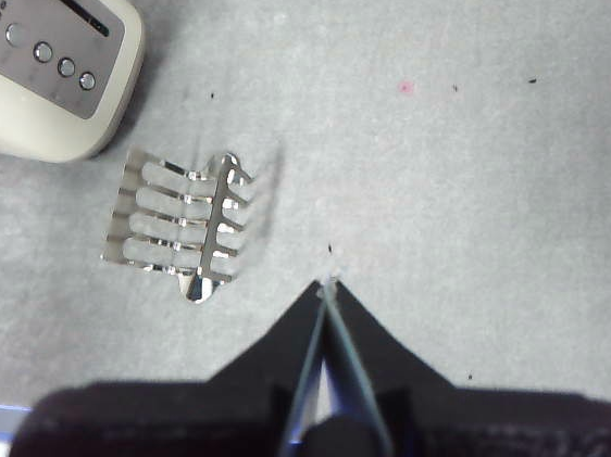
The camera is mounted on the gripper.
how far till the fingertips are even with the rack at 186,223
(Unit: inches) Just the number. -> 9.0
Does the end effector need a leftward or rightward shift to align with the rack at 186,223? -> left
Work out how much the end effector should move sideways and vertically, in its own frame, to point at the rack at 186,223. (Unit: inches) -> left 4.5, down 3.3
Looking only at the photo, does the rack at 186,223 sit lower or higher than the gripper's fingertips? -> higher
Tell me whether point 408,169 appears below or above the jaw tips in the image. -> above
